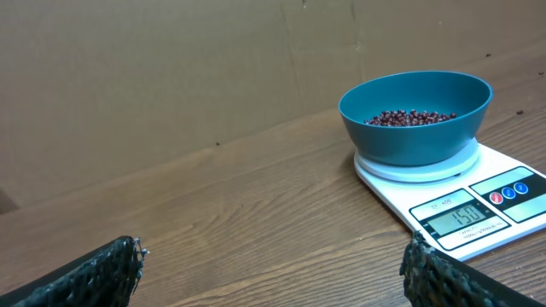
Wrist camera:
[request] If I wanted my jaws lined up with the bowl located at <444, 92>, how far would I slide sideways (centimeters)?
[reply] Right: 23.1 centimeters
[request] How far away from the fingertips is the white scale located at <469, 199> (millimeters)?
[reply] 273 millimeters
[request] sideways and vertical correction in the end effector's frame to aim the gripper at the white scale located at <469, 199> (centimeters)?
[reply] Right: 20.0 centimeters, then down: 9.3 centimeters
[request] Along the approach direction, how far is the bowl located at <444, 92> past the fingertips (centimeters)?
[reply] 30.1 centimeters
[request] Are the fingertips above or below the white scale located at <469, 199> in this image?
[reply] Below
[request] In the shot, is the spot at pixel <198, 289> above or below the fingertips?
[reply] Below
